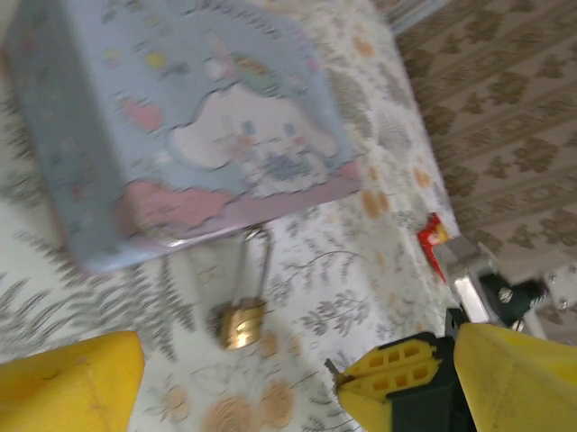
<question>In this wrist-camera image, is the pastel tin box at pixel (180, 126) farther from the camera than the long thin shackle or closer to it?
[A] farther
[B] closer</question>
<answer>[B]</answer>
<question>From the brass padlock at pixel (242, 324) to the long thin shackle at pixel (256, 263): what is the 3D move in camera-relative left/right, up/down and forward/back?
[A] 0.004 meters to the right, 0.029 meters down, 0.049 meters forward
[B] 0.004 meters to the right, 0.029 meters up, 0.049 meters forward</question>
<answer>[B]</answer>
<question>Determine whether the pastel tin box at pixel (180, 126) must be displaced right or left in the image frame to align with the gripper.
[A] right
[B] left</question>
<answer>[A]</answer>
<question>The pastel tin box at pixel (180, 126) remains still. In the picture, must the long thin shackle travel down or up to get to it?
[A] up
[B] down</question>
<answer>[A]</answer>
